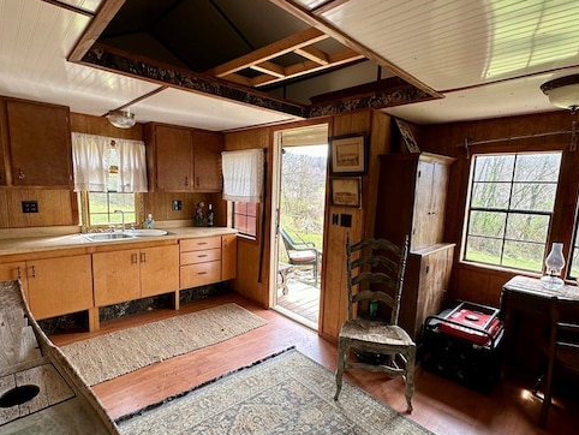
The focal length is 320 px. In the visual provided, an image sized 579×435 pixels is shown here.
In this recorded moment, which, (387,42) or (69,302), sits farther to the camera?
(69,302)

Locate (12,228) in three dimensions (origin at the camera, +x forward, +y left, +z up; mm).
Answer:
(3114, 2758, -122)

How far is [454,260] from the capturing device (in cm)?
320

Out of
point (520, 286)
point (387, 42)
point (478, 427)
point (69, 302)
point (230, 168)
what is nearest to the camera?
point (387, 42)

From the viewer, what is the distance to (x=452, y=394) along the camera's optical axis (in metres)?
2.40

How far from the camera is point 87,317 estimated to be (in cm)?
326

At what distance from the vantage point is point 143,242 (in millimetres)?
3433

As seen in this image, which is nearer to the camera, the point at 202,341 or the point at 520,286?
the point at 520,286

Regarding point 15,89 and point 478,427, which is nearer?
point 478,427

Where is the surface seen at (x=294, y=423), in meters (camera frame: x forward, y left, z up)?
(2.02, -0.03, -1.35)

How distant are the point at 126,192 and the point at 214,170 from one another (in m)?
1.14

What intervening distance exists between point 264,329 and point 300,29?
285 cm

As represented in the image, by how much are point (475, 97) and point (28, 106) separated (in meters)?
3.71

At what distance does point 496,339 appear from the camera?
8.21 ft

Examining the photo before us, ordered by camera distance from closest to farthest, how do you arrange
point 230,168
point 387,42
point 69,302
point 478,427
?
1. point 387,42
2. point 478,427
3. point 69,302
4. point 230,168

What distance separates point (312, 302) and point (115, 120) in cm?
318

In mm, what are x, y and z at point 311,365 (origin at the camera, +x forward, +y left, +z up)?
(2692, -188, -1289)

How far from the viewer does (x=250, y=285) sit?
421 cm

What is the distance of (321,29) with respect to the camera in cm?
143

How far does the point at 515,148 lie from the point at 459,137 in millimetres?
483

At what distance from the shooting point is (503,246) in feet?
9.75

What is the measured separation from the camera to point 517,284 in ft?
8.35

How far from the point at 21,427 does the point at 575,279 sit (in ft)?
11.9
